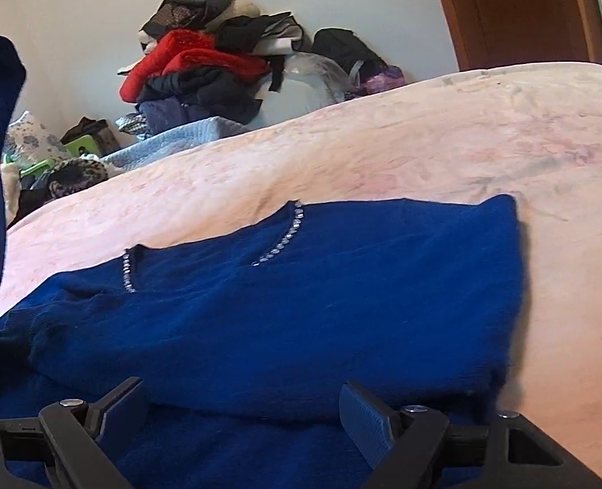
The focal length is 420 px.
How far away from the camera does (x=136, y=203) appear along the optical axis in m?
0.588

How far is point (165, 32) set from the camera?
179.8cm

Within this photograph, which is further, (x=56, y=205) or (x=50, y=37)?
(x=50, y=37)

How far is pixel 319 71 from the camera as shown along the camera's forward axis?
1.856 m

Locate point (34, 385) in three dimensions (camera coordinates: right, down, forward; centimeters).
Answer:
(-18.0, 9.4, 23.6)

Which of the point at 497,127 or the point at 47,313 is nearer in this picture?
the point at 47,313

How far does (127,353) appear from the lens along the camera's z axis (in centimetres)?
23.6

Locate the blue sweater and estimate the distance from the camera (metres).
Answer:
(282, 303), 0.247 metres

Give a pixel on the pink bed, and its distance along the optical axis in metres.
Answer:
(566, 179), 0.286 metres

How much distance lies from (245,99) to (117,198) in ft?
4.324

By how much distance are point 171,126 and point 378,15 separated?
1294mm

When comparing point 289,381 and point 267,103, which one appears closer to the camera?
point 289,381

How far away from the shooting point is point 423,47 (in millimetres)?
2106

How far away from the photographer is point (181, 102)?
5.682 feet

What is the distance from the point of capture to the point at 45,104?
2.587 m

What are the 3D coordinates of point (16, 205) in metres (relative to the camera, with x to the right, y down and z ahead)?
(-0.650, -0.105, 0.817)

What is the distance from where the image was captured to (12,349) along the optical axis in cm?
28.1

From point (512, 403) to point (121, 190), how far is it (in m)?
0.707

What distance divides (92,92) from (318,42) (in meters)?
1.629
